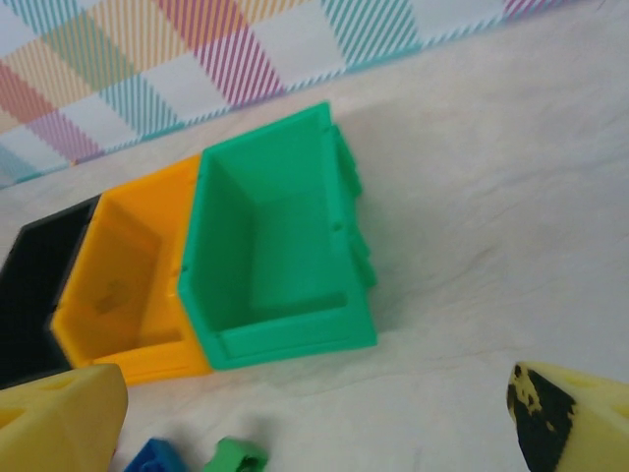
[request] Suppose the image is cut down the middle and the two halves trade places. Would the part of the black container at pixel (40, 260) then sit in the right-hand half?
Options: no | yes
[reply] yes
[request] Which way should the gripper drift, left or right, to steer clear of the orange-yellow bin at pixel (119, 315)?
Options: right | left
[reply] right
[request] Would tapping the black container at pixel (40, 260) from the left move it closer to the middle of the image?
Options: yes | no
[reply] yes
